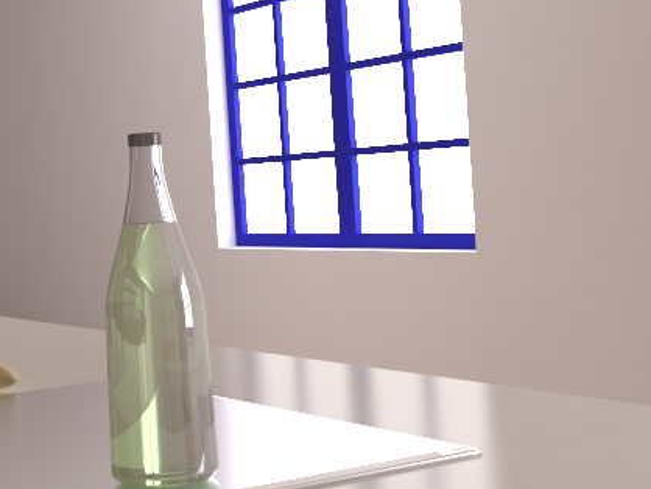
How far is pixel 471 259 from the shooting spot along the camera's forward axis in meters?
4.78

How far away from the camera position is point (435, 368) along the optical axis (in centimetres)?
499

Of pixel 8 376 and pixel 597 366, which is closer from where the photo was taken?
pixel 8 376

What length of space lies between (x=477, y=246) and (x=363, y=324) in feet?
2.42

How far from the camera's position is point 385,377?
137cm

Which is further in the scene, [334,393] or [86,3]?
[86,3]

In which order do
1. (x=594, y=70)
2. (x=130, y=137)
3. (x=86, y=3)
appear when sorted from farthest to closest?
1. (x=86, y=3)
2. (x=594, y=70)
3. (x=130, y=137)

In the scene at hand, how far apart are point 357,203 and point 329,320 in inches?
18.6

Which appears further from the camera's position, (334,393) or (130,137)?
(334,393)

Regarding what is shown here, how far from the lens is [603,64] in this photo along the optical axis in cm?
421

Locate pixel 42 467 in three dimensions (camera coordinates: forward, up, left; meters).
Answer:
(0.98, -0.16, 0.20)

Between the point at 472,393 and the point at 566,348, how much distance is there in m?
3.27

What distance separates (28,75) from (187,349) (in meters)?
7.14

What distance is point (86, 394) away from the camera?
1319 millimetres

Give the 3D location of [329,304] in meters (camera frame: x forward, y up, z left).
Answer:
(5.49, -0.23, -0.01)

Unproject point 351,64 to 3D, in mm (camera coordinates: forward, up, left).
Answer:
(5402, 704, -100)

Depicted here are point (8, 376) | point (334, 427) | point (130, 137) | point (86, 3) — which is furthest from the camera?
point (86, 3)

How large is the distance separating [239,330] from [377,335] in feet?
3.28

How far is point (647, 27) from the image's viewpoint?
4.07 metres

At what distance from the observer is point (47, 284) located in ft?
25.4

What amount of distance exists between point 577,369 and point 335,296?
4.20 feet

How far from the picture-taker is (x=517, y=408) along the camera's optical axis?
3.80 feet

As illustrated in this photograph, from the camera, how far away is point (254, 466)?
0.95 m
